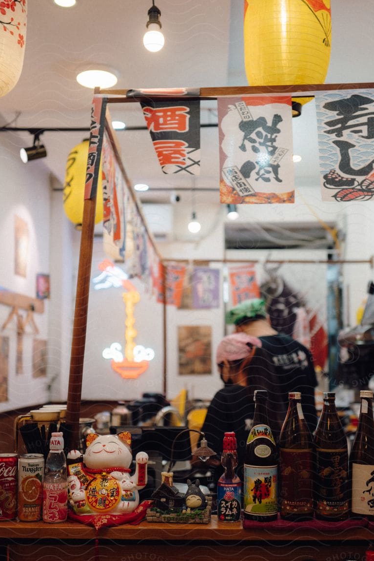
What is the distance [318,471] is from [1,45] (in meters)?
1.68

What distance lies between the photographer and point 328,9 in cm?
227

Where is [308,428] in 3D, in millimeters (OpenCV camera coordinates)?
(334, 408, 1705)

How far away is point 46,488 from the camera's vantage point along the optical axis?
5.53ft

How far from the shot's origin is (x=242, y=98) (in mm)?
2085

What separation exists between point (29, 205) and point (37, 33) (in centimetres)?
263

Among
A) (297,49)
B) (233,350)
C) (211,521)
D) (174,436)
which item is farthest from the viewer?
(233,350)

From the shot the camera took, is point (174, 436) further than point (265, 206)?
No

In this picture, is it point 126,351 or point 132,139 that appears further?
point 126,351

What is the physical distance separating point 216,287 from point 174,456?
4.52 meters

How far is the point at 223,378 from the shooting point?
134 inches

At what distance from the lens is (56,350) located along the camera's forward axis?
7.02 metres

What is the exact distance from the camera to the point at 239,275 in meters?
7.03

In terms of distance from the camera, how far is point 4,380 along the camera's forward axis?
5159 mm

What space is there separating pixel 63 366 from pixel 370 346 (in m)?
3.75

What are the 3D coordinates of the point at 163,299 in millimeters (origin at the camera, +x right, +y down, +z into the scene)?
(-240, 192, 6424)

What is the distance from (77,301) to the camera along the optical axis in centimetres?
189

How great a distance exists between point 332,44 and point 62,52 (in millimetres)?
1739

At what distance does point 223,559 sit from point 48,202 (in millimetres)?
5765

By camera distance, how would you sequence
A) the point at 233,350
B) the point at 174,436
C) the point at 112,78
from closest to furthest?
the point at 174,436 → the point at 233,350 → the point at 112,78

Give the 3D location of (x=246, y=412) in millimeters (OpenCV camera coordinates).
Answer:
(285, 633, 2976)

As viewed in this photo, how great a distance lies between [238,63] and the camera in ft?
14.9

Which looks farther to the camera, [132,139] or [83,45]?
[132,139]
